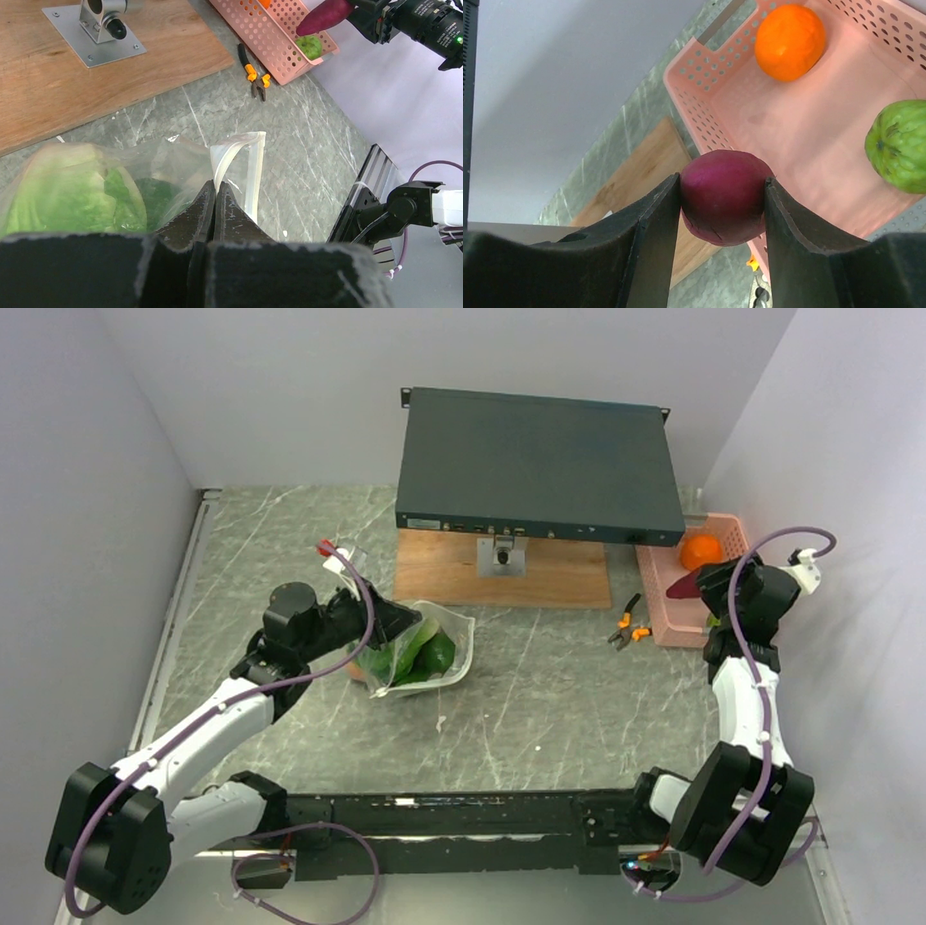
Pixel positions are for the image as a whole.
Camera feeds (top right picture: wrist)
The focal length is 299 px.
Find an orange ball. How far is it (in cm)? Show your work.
Location: (789, 42)
Edges: (761, 69), (816, 14)
Size in pixels = sqrt((816 - 761)^2 + (69 - 14)^2) = 78 px
True size ≈ 8.2 cm
Distance from the camera = focal length * true size / size in pixels = 299 * 8.2 / 78 = 31.4 cm
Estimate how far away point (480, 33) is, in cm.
39.9
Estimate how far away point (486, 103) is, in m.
0.464
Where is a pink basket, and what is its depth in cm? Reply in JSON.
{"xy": [863, 46], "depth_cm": 31.7}
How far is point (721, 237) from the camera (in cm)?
13.8
